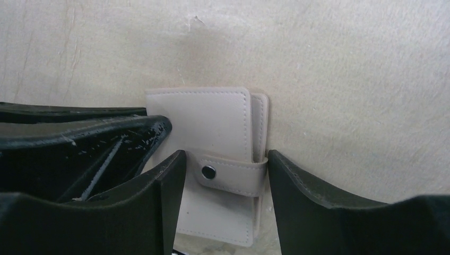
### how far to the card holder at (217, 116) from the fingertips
27 millimeters, roughly.

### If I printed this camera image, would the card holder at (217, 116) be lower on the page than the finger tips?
No.

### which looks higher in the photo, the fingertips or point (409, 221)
In the photo, the fingertips appear higher than point (409, 221).

